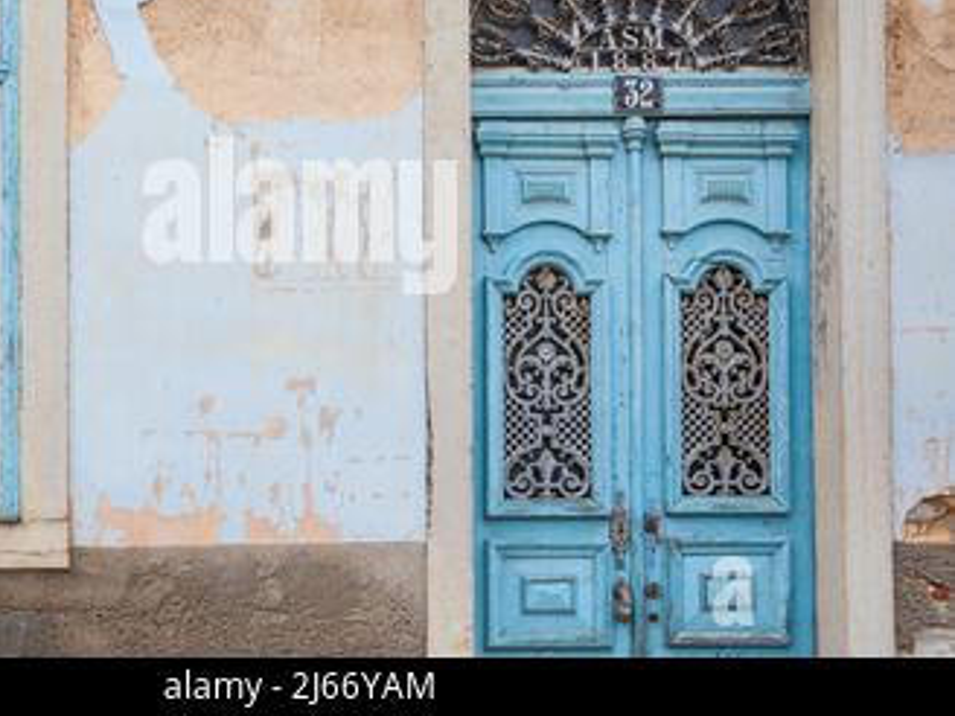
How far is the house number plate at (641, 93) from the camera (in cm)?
575.4
